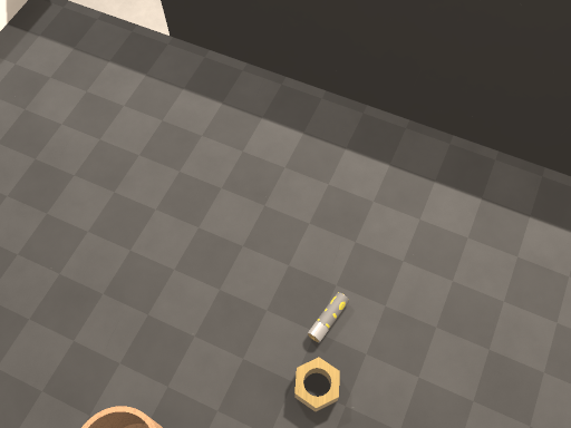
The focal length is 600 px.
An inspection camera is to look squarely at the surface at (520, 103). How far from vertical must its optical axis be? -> 90°
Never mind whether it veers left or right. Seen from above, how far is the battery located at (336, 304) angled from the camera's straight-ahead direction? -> 38°
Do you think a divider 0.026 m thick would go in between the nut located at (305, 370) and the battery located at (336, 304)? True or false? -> False
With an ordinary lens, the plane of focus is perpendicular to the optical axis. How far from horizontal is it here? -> 27°
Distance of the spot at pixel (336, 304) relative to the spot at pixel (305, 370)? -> 0.070 m
